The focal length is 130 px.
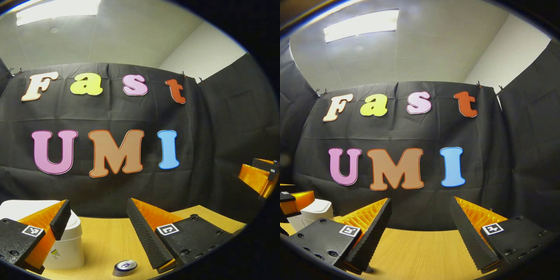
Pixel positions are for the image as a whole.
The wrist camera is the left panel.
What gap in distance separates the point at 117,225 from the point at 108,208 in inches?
6.48

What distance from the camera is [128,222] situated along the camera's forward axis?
549mm

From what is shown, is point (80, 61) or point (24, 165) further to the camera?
point (80, 61)

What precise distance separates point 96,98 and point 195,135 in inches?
28.29

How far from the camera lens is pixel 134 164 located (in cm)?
71.2

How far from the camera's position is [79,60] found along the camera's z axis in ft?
5.00

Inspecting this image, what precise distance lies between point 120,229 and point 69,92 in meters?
0.98

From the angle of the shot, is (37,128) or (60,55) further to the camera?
(60,55)

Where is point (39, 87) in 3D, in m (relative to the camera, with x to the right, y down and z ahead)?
(-0.678, -0.462, 0.589)

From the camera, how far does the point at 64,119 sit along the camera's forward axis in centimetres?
61.5

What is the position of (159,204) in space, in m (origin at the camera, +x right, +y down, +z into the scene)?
(0.165, 0.467, 0.704)

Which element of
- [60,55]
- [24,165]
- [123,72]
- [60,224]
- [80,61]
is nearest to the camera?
[60,224]

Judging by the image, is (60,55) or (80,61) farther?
(80,61)

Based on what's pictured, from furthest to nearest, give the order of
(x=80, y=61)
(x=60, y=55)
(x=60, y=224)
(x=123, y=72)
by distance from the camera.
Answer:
1. (x=80, y=61)
2. (x=60, y=55)
3. (x=123, y=72)
4. (x=60, y=224)

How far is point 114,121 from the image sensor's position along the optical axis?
0.71m

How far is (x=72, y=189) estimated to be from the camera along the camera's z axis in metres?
0.58

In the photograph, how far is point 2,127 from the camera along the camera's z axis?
42.8cm

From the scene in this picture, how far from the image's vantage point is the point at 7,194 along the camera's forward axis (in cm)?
37.4

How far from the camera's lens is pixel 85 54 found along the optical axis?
1424 millimetres

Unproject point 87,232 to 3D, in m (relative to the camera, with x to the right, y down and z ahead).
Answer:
(-0.197, 0.521, 0.403)

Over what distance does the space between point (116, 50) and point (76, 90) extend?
1.49m

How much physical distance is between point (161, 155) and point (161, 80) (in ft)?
2.10

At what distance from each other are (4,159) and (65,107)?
0.60 metres
